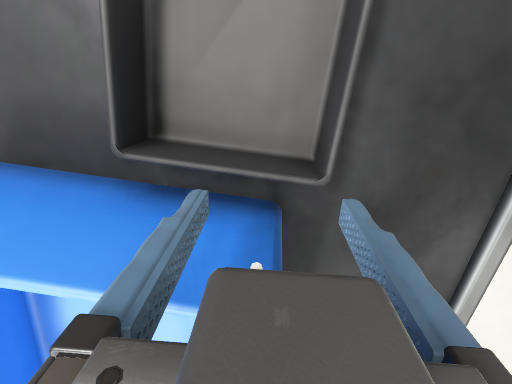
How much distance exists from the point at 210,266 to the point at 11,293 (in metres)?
0.323

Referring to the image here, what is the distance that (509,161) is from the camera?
0.254m

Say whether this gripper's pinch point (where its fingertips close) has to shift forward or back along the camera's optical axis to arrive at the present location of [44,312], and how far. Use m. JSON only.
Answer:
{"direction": "forward", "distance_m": 0.199}

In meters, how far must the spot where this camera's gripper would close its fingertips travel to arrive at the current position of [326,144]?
0.084

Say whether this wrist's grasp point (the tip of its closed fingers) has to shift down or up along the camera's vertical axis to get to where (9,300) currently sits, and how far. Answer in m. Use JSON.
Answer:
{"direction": "down", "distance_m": 0.123}

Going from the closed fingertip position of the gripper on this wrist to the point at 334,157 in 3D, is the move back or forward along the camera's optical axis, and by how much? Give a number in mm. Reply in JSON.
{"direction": "forward", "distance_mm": 38}

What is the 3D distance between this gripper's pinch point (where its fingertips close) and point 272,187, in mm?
116

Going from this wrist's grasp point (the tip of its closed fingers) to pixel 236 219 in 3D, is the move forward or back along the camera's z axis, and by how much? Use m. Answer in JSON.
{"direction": "forward", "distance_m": 0.067}

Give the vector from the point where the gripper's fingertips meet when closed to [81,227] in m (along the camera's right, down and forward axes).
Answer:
(-0.137, 0.017, 0.028)

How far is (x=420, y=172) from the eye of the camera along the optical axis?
26.5cm

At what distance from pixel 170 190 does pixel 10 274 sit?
0.474ft

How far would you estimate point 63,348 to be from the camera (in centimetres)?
6.5

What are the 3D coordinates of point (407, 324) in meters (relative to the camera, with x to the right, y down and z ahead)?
(0.047, 0.041, 0.085)

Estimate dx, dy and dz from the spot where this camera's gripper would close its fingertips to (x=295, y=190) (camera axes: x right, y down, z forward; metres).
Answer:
(0.030, -0.011, 0.114)

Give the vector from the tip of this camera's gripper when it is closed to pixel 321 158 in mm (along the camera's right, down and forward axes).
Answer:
(45, -38, 65)

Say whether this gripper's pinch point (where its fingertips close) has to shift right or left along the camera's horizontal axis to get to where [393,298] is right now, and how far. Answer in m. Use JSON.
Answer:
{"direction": "right", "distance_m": 0.036}

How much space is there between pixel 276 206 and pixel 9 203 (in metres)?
0.224

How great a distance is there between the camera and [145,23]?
0.231 m

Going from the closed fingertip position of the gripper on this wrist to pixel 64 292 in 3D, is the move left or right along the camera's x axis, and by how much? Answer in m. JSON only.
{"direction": "left", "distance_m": 0.113}

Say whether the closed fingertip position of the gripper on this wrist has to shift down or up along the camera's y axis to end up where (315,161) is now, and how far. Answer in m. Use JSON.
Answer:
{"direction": "up", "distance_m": 0.038}
